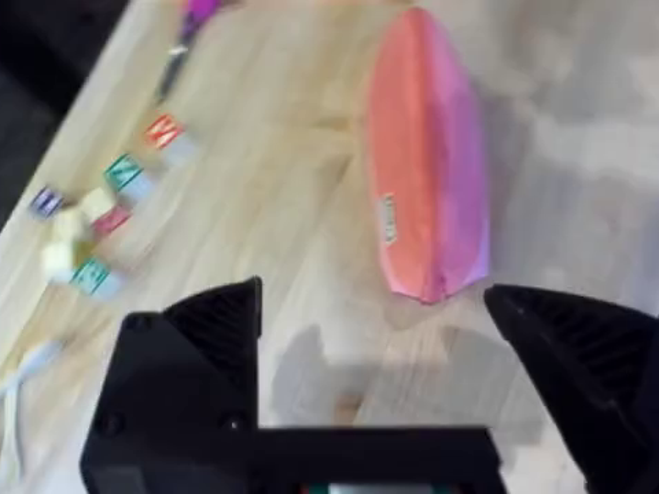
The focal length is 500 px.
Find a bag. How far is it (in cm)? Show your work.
Position in the image: (426, 158)
Edge pixels: (371, 160), (482, 150)
Size in the image = sqrt((482 - 371)^2 + (160 - 150)^2) = 111 px
Actual size ≈ 7.9 cm
Depth = focal length * actual size / size in the image = 500 * 7.9 / 111 = 35.6 cm
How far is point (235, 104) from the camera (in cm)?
50.0
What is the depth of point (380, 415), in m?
0.382
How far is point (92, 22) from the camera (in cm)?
184.1
